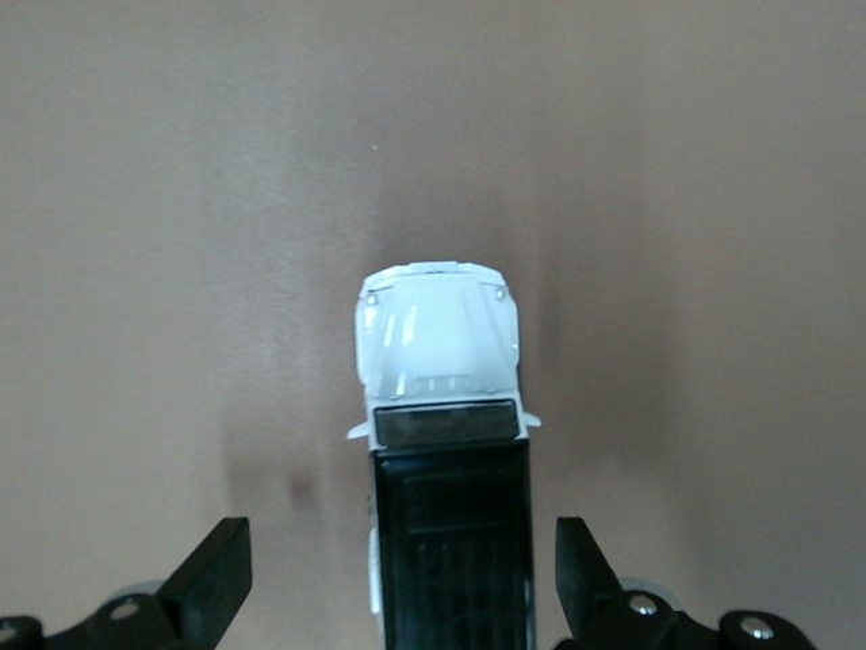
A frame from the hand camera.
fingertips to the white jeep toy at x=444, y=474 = 37 mm
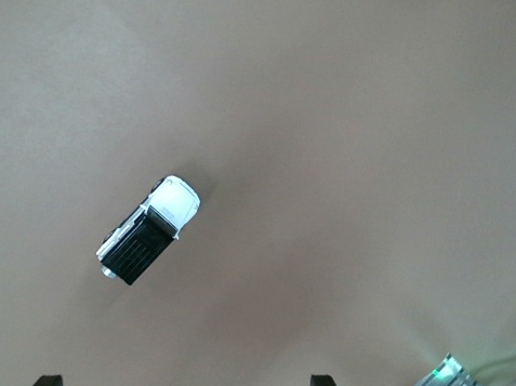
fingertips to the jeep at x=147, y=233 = 292 mm
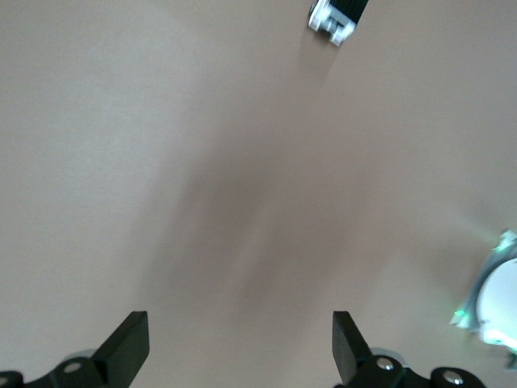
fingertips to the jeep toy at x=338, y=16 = 365 mm
